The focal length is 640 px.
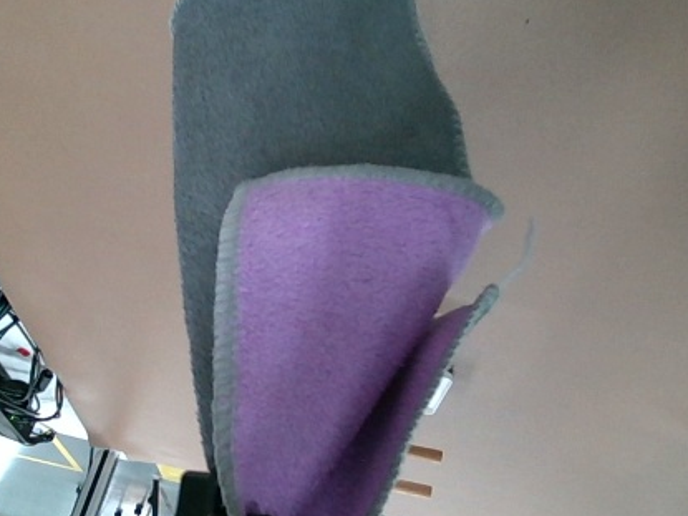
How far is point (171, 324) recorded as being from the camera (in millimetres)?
714

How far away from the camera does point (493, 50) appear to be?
15.89 inches

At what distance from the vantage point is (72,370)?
34.35 inches

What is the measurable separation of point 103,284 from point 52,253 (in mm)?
63

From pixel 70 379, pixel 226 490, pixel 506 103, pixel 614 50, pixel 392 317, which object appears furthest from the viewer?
pixel 70 379

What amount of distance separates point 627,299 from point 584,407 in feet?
0.619

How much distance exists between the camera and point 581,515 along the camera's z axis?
89.4 cm

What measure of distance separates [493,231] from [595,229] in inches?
2.88

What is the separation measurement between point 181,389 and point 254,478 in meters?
0.730

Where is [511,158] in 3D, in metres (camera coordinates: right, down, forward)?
(0.114, -0.067, 0.460)

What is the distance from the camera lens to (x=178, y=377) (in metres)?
0.816

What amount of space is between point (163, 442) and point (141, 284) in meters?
0.436

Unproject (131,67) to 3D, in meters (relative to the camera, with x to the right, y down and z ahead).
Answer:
(-0.152, -0.136, 0.458)

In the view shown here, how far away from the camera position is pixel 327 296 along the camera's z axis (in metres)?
0.165

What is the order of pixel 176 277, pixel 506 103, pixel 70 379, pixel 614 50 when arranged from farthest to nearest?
pixel 70 379 > pixel 176 277 > pixel 506 103 > pixel 614 50

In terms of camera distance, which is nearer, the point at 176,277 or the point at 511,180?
the point at 511,180

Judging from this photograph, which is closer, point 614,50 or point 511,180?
point 614,50

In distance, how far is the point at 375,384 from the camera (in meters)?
0.168

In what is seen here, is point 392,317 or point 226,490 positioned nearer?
point 226,490

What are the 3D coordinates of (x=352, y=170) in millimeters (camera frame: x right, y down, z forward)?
(2, -23, 172)

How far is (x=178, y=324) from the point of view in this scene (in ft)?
2.334

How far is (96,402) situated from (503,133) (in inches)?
29.62

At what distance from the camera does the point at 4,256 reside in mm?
679
